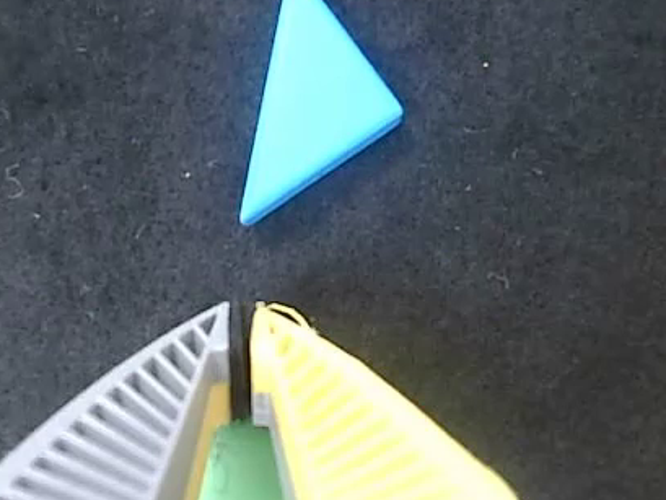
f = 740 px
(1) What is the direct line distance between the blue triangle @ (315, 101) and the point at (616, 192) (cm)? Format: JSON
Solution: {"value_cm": 5.5}
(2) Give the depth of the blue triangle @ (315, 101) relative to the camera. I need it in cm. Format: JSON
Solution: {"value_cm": 12.6}
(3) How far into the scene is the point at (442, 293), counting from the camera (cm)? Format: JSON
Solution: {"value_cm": 13.3}
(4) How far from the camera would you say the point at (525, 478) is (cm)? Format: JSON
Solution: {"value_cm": 13.2}
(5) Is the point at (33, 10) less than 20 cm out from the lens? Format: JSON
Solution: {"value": true}
